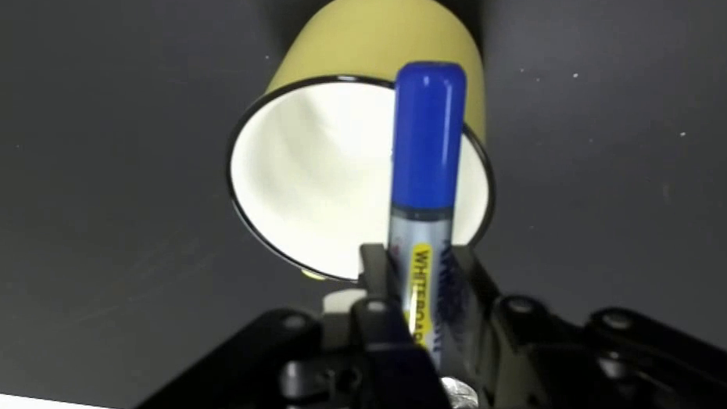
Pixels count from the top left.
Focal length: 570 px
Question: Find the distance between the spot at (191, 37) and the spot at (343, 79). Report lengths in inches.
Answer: roughly 4.8 inches

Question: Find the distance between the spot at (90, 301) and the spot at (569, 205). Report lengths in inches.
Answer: roughly 13.9 inches

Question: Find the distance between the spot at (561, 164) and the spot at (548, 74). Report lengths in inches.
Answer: roughly 2.0 inches

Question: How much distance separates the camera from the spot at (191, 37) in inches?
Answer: roughly 10.5 inches

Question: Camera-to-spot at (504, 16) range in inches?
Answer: roughly 9.5 inches

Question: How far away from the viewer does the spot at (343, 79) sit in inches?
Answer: roughly 7.0 inches

